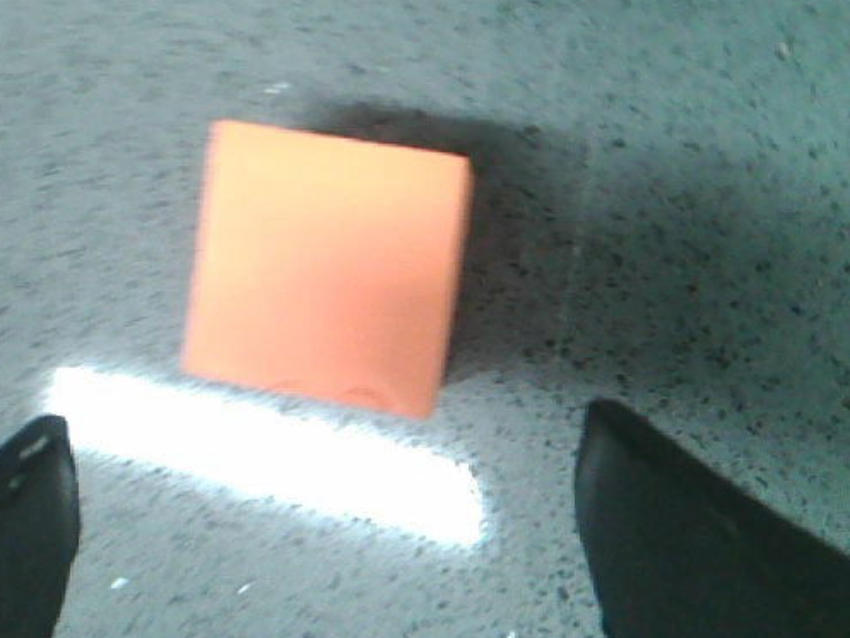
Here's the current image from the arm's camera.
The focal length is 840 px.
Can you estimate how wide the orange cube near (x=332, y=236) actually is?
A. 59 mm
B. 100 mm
A. 59 mm
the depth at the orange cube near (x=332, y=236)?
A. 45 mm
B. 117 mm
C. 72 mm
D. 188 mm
D. 188 mm
